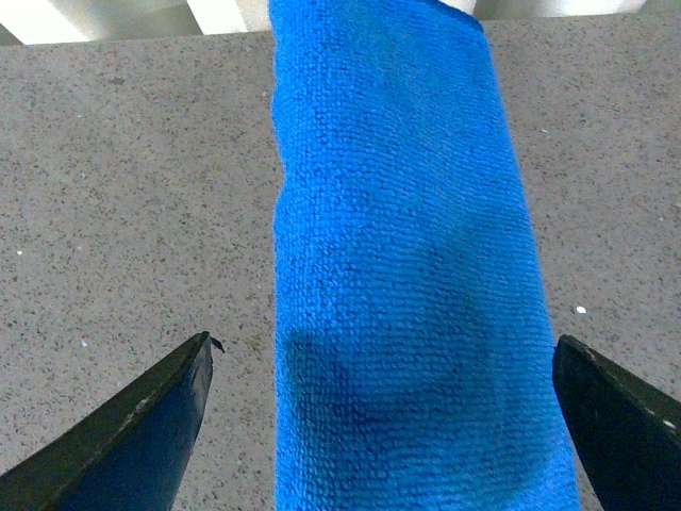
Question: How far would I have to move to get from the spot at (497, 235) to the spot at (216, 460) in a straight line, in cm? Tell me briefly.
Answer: That's roughly 20.7 cm.

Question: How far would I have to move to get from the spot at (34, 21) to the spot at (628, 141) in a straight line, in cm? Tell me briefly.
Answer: That's roughly 46.5 cm.

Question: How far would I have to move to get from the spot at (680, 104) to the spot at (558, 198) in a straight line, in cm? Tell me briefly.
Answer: That's roughly 12.3 cm.

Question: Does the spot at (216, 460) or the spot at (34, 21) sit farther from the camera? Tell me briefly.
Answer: The spot at (34, 21) is the more distant one.

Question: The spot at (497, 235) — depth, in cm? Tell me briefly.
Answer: About 15.3 cm.

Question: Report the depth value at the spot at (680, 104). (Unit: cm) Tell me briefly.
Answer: Maybe 30.8 cm.

